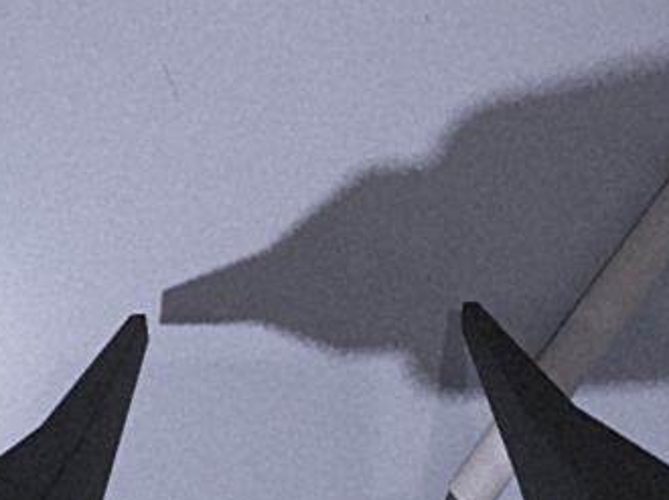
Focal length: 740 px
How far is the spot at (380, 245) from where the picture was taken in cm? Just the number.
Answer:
15.2
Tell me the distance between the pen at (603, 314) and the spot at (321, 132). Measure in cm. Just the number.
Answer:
6.6
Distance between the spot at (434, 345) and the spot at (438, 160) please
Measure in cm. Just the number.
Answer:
3.9
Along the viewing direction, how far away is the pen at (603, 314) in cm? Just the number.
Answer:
14.9
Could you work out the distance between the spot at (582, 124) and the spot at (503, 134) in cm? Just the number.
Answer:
1.6
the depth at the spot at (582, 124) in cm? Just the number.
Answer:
15.1
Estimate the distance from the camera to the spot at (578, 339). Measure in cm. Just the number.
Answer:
15.0
